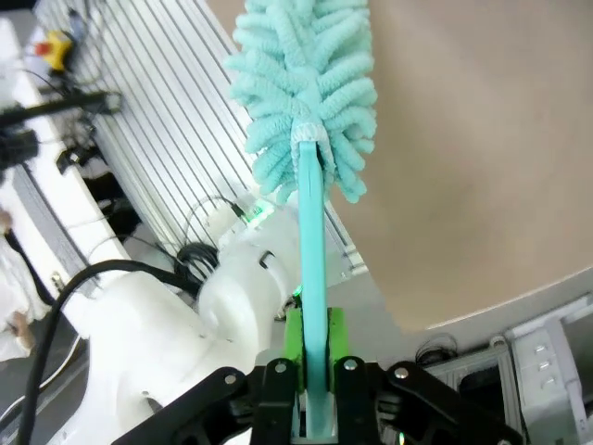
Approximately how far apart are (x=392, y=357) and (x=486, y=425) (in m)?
1.708

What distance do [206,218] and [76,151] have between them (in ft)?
1.151

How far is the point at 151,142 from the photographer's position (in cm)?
65.9

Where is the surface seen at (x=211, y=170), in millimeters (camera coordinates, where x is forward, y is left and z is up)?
(636, 165, 118)

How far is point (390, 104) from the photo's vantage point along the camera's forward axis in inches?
13.84

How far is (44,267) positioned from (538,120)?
1325mm

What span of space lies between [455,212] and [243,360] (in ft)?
1.006

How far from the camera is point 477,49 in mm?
288

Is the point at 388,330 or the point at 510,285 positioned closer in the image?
the point at 510,285

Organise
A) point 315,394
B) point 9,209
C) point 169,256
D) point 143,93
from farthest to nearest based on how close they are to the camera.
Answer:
1. point 9,209
2. point 169,256
3. point 143,93
4. point 315,394

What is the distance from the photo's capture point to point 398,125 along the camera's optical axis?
14.14 inches

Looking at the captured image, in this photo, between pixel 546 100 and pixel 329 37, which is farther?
pixel 546 100

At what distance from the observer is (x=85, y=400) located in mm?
280

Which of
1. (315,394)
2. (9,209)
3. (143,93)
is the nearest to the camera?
(315,394)

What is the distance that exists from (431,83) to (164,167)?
1.827ft

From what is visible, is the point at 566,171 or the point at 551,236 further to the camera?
the point at 551,236

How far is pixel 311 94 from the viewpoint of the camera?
0.119 m

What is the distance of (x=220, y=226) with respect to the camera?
68.0cm

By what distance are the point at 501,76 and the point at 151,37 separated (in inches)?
24.41

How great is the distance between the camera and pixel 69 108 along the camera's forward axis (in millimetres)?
456

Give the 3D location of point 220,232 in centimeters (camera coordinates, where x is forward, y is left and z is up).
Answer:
(68.5, 15.7, -0.5)

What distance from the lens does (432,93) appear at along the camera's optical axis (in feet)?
1.081

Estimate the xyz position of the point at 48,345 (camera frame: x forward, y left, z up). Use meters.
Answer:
(0.352, 0.341, -0.159)
